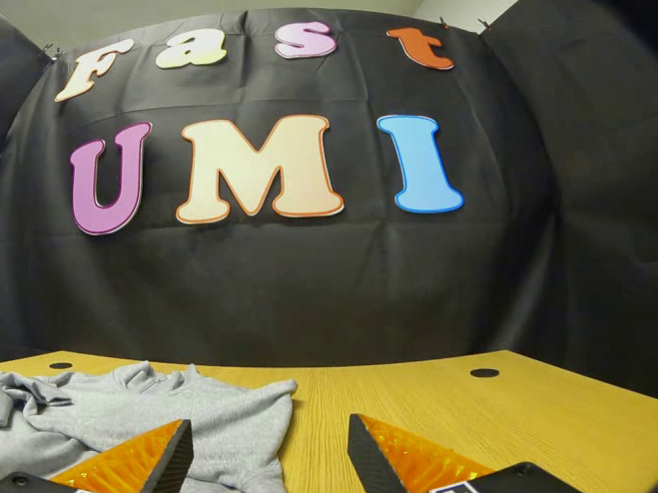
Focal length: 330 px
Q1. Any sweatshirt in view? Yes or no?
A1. yes

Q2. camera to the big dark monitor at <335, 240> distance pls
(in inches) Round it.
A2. not in frame

